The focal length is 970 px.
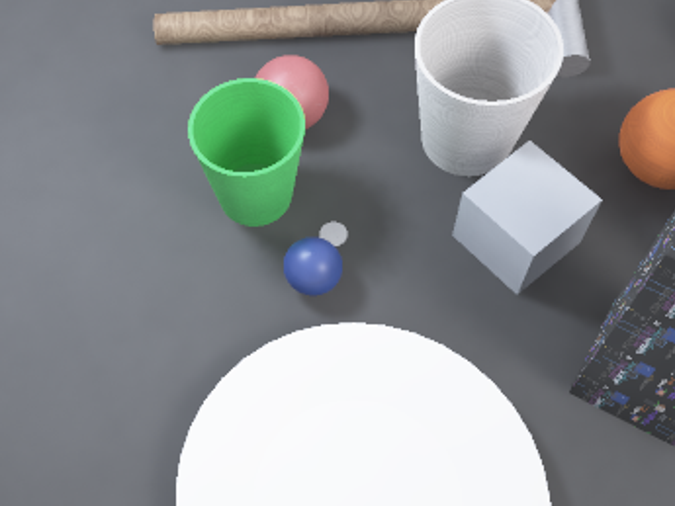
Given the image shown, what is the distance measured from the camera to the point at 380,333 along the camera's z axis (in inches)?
25.24

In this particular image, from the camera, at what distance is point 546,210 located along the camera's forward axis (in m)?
0.64

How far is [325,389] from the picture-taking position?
63.5cm

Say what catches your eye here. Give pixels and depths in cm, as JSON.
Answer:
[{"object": "hammer", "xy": [382, 14], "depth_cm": 74.9}]

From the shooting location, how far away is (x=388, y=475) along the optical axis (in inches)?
24.22

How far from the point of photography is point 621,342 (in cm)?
55.4

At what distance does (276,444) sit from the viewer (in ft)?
2.04

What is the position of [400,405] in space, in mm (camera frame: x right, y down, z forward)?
(38, 97, 634)

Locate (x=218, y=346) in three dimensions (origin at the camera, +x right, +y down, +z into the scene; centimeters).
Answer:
(-8.2, 6.4, 65.4)

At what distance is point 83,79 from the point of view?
752 millimetres

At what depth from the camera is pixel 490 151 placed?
2.220 feet
